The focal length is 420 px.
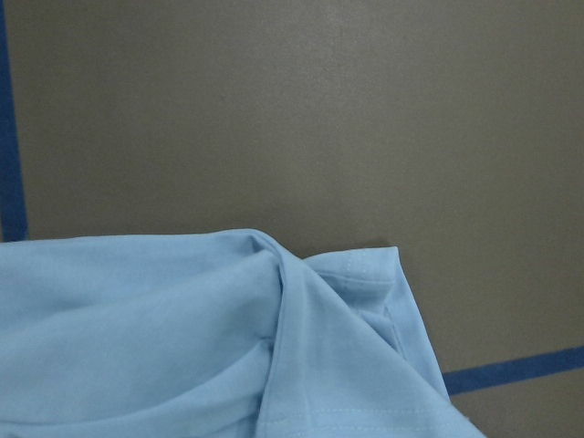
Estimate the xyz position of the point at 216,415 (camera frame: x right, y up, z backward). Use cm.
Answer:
(-2.8, -7.2, -15.3)

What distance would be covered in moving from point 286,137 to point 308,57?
40mm

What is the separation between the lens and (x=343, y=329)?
0.17 metres

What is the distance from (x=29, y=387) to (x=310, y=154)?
13.9 cm

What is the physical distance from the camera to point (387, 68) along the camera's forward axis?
0.648 feet

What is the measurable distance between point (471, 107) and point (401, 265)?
0.275 ft

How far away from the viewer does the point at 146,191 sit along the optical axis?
0.579ft

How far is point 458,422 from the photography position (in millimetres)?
170

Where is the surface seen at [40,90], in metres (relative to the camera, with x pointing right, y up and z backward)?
(-0.105, 0.053, -0.175)

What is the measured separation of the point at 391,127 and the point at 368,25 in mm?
50

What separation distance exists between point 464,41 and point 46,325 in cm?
21.8

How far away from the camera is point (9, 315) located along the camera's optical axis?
160mm

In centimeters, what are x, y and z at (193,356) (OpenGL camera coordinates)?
(-3.5, -4.9, -15.0)

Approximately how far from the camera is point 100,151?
17.6cm

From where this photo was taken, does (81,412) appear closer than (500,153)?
Yes

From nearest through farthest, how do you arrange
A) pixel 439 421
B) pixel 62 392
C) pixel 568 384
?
pixel 62 392 → pixel 439 421 → pixel 568 384

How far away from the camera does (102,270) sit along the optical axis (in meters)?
0.17

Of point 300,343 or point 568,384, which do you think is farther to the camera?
point 568,384

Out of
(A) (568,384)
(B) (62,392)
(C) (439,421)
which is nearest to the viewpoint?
(B) (62,392)

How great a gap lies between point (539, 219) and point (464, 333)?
6.6 cm

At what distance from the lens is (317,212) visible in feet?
0.61

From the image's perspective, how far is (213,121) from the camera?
0.18 metres
